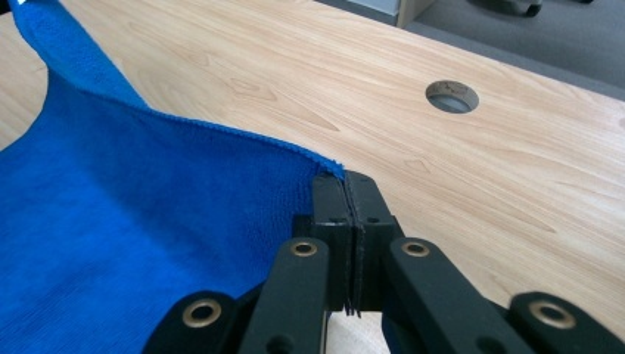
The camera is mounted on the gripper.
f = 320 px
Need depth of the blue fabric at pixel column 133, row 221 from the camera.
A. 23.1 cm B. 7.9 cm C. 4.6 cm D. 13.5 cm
A
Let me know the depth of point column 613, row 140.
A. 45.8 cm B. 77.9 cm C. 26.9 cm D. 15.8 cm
C
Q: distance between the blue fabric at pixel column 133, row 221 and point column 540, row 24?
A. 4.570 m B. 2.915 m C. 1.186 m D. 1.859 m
D
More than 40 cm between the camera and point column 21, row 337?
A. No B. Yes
A
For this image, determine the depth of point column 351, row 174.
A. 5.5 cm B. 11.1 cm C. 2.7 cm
B
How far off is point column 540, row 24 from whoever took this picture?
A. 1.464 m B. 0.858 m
A
